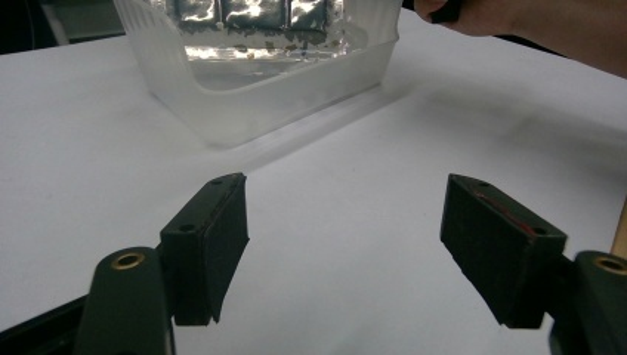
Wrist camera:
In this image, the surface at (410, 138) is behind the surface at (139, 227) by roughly 96 mm.
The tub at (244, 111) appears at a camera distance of 234 mm.
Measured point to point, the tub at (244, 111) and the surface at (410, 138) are 146 mm apart.
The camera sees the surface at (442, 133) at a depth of 296 mm.
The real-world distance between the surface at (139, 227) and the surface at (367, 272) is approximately 136 mm.
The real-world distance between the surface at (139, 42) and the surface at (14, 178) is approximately 126 mm.
